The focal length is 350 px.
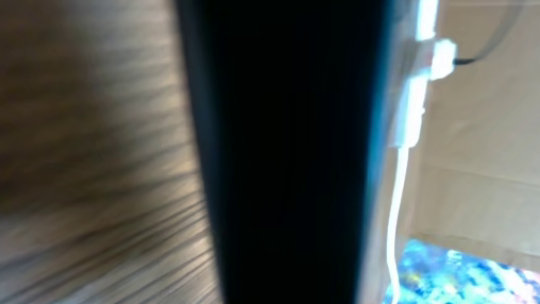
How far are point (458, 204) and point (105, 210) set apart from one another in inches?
35.92

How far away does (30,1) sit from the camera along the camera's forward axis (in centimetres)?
8.8

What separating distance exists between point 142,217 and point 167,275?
31 millimetres

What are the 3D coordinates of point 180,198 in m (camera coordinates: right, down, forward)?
(-0.036, 0.019, 0.143)

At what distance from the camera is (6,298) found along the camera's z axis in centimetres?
9.5

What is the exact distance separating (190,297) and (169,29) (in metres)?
0.11

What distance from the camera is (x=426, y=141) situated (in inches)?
32.76

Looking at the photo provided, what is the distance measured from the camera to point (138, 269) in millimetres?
131

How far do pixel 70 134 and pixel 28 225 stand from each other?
26mm

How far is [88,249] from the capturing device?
0.369 feet

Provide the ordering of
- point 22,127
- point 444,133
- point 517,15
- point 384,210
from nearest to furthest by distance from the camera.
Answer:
point 22,127
point 384,210
point 517,15
point 444,133

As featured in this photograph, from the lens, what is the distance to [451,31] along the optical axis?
2.423 ft

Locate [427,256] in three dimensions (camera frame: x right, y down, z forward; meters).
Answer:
(0.442, 0.293, 0.933)

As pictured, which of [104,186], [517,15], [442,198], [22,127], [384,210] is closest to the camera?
[22,127]

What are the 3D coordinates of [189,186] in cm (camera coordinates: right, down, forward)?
(-3.3, 1.4, 14.7)

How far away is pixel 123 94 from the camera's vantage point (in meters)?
0.11

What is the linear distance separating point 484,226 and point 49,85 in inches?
38.34

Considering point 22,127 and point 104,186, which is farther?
point 104,186

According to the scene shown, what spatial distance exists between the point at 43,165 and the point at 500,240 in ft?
3.26

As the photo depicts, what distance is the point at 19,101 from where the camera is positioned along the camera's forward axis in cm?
9.0

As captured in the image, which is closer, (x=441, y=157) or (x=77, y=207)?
(x=77, y=207)

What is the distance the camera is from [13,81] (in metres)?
0.09
